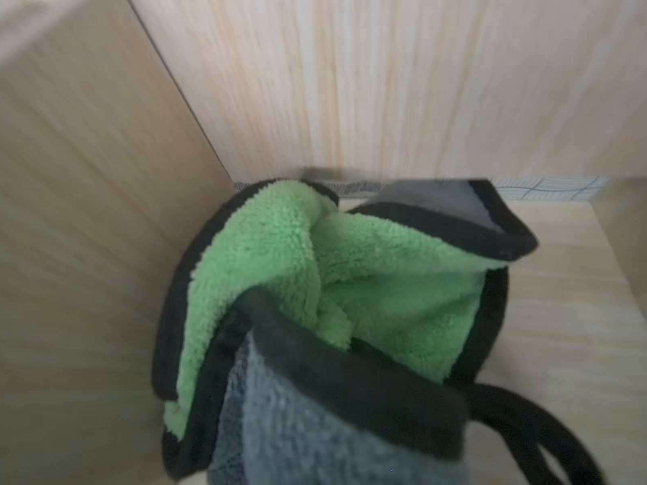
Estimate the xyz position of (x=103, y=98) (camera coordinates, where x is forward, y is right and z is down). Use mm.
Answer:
(73, -62, -38)

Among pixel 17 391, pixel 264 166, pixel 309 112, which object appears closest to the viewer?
pixel 17 391

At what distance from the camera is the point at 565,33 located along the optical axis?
76 millimetres

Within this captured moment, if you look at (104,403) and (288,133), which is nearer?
(104,403)

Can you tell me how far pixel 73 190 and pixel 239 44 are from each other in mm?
62

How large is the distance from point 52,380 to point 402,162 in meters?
0.130

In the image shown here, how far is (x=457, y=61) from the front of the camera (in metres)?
0.084

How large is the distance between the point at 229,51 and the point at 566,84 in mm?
106

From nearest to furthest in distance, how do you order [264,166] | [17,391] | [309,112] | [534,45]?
[17,391]
[534,45]
[309,112]
[264,166]

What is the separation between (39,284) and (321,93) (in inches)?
3.74

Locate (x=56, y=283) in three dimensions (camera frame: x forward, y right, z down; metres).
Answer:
(0.065, -0.067, 0.010)

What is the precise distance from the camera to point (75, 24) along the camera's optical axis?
65 millimetres

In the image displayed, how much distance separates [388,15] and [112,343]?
121 millimetres

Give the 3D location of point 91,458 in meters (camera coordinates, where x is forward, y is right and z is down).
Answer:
(0.077, -0.068, 0.059)

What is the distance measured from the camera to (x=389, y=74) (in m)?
0.088

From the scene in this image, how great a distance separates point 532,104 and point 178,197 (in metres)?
0.129

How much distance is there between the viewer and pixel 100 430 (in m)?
0.079

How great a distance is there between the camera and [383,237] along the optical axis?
92 millimetres

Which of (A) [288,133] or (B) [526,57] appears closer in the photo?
(B) [526,57]

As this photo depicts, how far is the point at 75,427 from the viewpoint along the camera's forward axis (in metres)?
0.072

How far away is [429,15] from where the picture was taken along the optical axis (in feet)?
0.246

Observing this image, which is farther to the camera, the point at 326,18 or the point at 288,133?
the point at 288,133

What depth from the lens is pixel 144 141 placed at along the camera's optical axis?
86 millimetres
